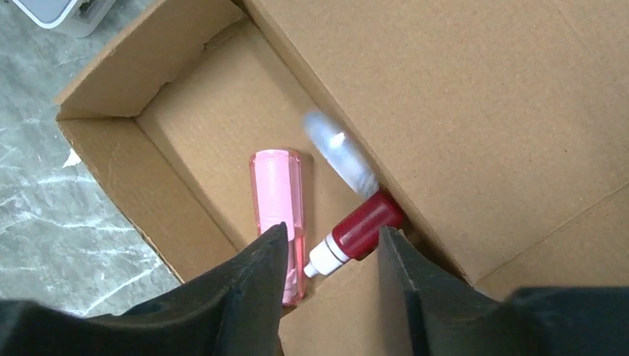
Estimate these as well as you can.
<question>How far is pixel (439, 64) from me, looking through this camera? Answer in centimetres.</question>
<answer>Measured from the camera, pixel (439, 64) is 15.7 cm away.</answer>
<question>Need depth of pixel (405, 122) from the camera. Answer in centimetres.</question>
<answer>From the lens, pixel (405, 122) is about 16.3 cm away.</answer>
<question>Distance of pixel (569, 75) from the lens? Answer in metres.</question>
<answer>The range from the camera to pixel (569, 75) is 0.147 m.</answer>
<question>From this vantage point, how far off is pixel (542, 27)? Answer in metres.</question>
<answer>The range from the camera to pixel (542, 27) is 0.148 m.</answer>
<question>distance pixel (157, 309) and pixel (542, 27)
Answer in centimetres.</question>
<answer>From pixel (157, 309) to pixel (542, 27) it is 15.8 cm.</answer>
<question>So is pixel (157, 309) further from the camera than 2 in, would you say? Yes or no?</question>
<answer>yes</answer>
